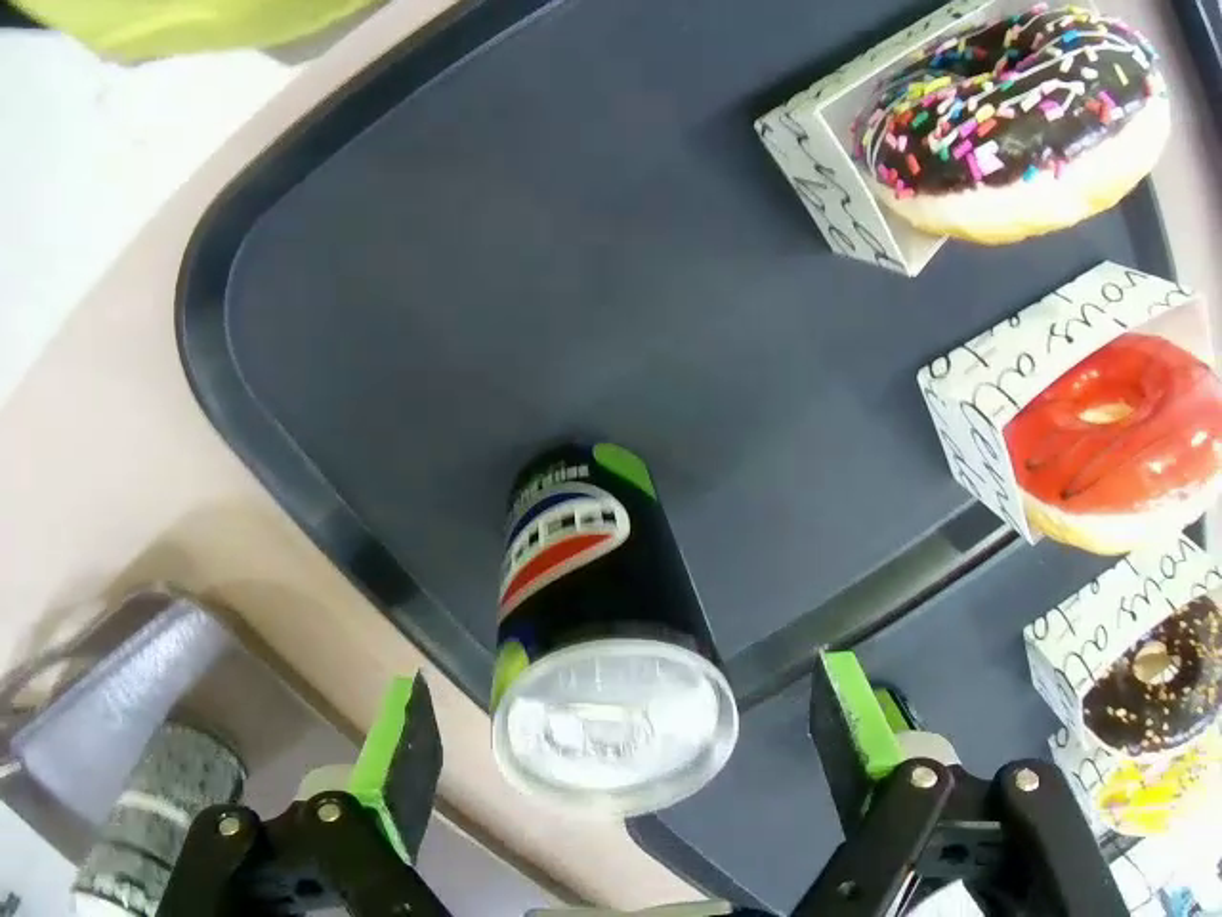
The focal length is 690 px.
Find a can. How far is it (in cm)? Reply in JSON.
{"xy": [613, 698], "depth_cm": 13.3}
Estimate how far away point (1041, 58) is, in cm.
11.7
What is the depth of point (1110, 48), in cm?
10.6
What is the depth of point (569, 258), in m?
0.204
